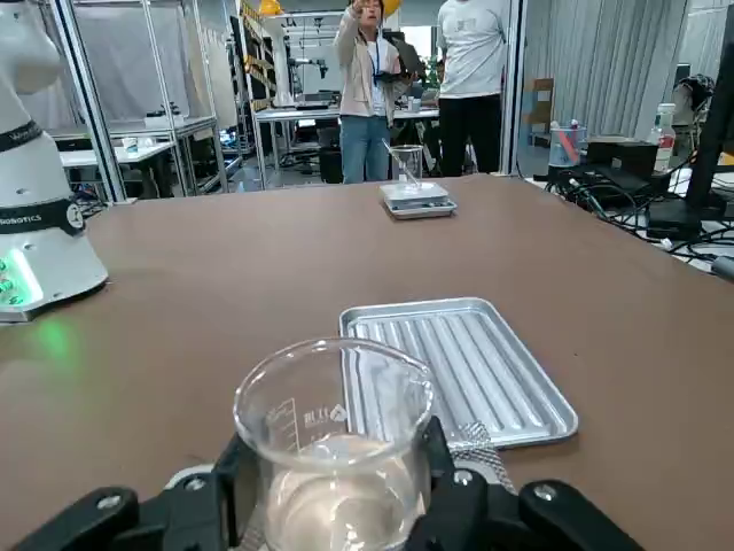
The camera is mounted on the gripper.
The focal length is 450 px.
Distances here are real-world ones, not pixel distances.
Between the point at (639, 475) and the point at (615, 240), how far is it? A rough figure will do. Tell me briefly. 569 millimeters
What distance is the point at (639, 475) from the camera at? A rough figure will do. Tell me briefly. Somewhere near 338 millimeters.
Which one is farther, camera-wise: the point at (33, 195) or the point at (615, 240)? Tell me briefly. The point at (615, 240), by depth.
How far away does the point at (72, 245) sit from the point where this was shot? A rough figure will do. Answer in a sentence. It's about 652 millimeters away.
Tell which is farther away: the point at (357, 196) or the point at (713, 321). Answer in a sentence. It would be the point at (357, 196).
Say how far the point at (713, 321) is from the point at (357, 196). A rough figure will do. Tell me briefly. Estimated: 833 millimeters.
